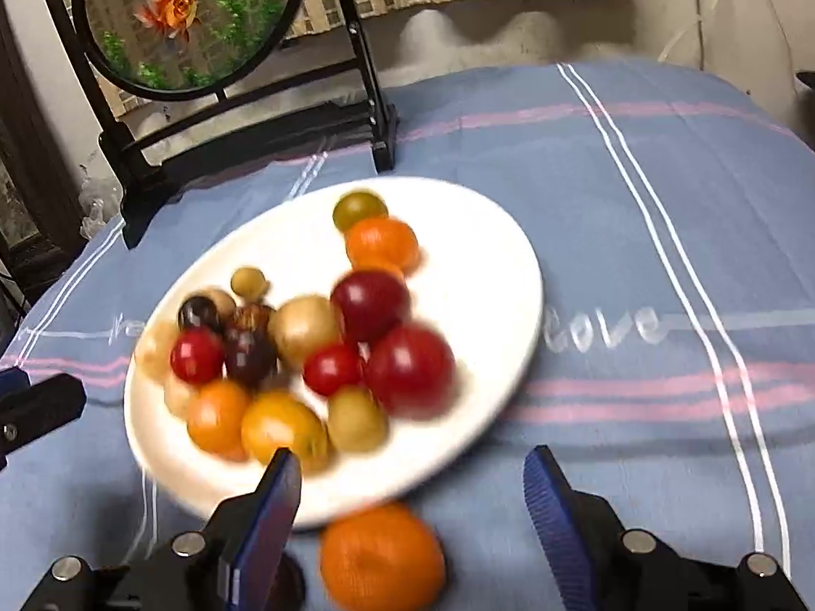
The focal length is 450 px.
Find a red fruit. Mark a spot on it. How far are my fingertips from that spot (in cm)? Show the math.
Where the fingertips would meet: pixel (419, 465), depth ≈ 12.9 cm
Red fruit: pixel (411, 364), depth ≈ 18.7 cm
Ahead = object depth - fingertip depth = 18.7 - 12.9 = 5.8 cm
Right of the fingertips ≈ -0.3 cm
Down from the fingertips ≈ -2.7 cm
Distance = √(ahead² + right² + down²) = √(5.8² + (-0.3)² + (-2.7)²) = 6.4 cm
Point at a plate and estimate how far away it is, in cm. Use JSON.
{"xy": [475, 286], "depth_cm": 25.3}
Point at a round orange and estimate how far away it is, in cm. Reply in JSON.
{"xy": [382, 564], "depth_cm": 13.7}
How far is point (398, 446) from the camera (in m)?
0.199
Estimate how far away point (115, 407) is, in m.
0.271
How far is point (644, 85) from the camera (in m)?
0.398
